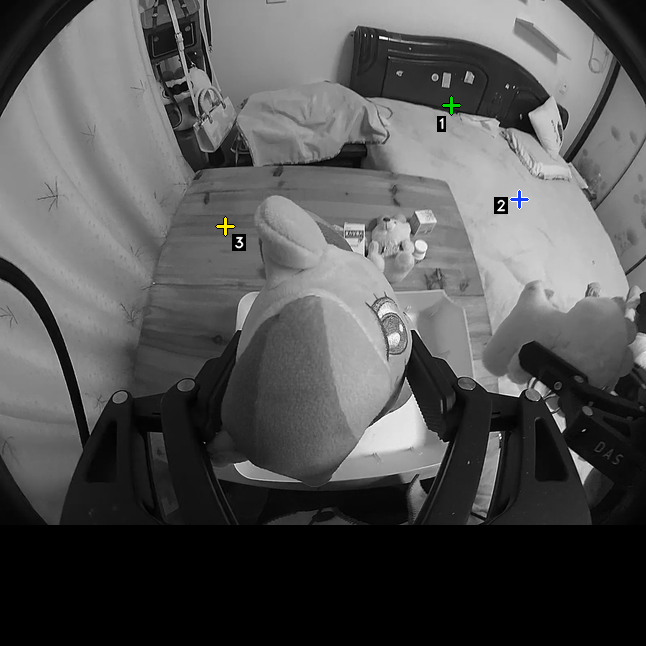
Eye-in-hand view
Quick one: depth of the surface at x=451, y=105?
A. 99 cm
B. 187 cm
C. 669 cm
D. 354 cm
A. 99 cm

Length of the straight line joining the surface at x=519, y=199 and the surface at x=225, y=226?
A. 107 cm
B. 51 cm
A. 107 cm

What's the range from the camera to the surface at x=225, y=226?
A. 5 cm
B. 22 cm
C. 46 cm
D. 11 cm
C. 46 cm

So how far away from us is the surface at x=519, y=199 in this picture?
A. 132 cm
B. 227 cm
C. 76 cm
C. 76 cm

